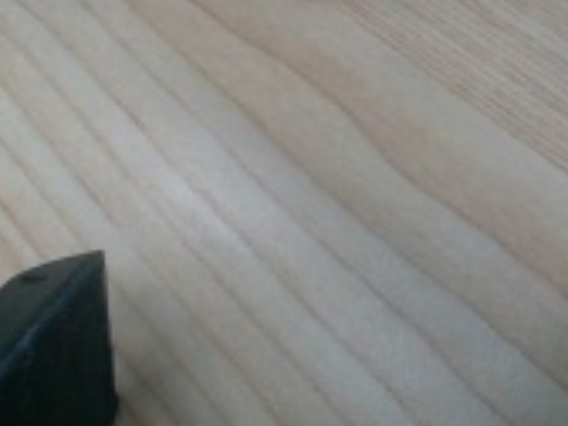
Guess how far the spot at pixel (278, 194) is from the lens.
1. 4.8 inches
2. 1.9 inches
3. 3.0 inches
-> 1
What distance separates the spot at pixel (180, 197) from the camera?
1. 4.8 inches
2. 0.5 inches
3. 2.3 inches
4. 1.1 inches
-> 1
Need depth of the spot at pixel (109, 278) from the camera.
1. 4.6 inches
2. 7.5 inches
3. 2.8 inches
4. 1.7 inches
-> 1
